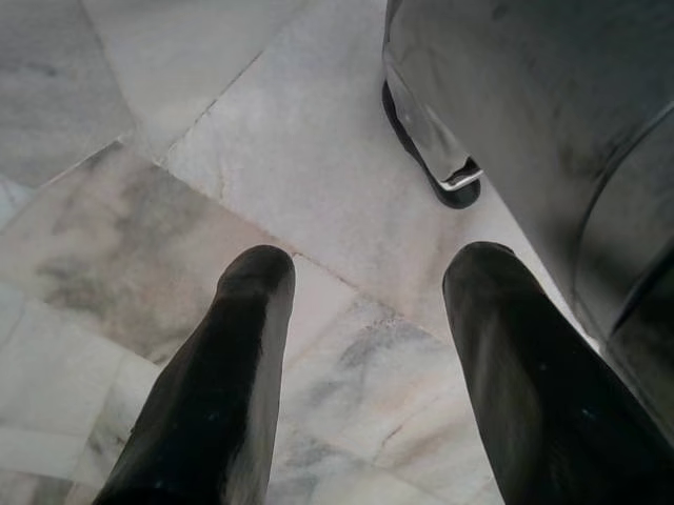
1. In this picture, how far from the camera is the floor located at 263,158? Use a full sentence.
Along the camera's viewing axis, the floor located at 263,158 is 0.547 m out.
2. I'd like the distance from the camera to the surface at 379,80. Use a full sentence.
The range from the camera to the surface at 379,80 is 0.510 m.
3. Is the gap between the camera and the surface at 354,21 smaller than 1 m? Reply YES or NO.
YES.
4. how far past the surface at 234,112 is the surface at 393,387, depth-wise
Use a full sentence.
The surface at 393,387 is more remote from the camera than the surface at 234,112 by 0.125 m.
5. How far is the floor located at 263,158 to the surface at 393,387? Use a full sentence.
The vector from the floor located at 263,158 to the surface at 393,387 has a length of 0.391 m.
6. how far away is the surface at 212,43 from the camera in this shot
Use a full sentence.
The camera depth at the surface at 212,43 is 0.501 m.
